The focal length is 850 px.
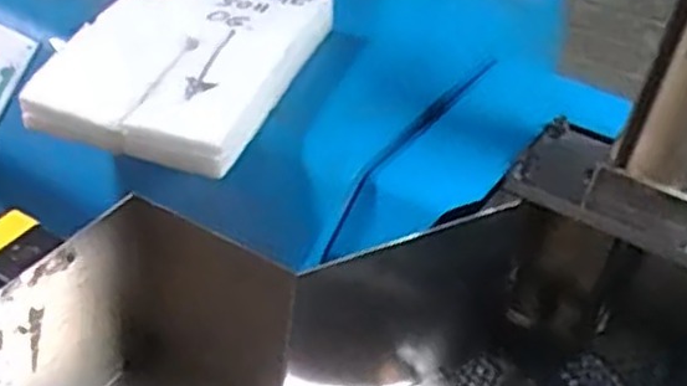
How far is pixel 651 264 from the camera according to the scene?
96.3 cm

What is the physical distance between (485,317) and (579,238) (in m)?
0.163

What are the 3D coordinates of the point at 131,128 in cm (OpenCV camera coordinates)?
(-18.6, -5.7, 72.8)

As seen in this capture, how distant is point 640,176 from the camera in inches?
30.97

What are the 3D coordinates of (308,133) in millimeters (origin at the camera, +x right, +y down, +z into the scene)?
(-34, -57, 820)

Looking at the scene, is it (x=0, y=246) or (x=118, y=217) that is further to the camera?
(x=118, y=217)

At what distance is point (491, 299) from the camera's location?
36.68 inches

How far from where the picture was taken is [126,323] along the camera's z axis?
82.7 cm

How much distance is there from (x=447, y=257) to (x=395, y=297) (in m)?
0.066

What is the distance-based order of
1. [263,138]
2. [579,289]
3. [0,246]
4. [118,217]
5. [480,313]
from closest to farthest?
[0,246], [118,217], [263,138], [480,313], [579,289]

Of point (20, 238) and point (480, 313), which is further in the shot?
point (480, 313)

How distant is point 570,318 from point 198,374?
1.323 feet

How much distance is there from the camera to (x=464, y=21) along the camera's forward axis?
1.053 meters

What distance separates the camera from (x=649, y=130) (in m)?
0.766

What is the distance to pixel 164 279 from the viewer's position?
80.3 cm

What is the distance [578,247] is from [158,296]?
0.496 meters

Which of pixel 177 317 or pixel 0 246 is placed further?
pixel 177 317

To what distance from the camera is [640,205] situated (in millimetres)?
796

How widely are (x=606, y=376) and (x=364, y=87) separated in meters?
0.351

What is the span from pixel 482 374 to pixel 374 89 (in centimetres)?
29.7

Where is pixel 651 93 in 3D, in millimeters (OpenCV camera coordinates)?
(249, -82, 748)

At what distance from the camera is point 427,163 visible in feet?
2.719

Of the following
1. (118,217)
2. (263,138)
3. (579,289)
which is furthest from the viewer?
(579,289)
